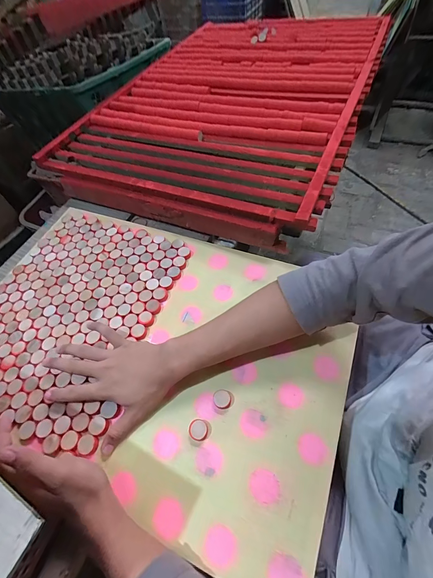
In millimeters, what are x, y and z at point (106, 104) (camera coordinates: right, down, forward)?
(-279, -469, 712)

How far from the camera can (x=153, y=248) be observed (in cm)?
50.4

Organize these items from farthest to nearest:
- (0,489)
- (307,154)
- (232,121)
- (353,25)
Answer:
(353,25), (232,121), (307,154), (0,489)

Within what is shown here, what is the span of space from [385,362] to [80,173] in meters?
0.690

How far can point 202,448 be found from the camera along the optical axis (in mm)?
341

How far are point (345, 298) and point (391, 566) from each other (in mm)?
318

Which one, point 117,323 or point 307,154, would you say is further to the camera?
point 307,154

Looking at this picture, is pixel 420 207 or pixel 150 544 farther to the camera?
pixel 420 207

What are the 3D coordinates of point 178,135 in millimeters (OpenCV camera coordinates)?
(-84, -336, 613)

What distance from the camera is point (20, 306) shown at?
469 millimetres

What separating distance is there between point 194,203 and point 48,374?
35.0 cm

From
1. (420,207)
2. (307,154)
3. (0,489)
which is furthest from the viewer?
(420,207)

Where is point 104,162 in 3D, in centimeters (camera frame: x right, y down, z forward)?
(-23.8, -26.7, 59.4)

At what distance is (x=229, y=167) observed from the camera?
543 mm

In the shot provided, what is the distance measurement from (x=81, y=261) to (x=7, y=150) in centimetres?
84.2

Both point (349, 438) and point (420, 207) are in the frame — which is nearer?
point (349, 438)

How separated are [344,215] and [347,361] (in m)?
1.249

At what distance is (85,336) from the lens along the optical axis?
16.83 inches

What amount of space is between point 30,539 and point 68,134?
72.5 centimetres

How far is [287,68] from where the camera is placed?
0.718m

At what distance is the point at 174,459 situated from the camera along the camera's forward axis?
337 millimetres

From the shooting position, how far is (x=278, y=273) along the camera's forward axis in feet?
1.539

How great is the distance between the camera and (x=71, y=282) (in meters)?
0.483
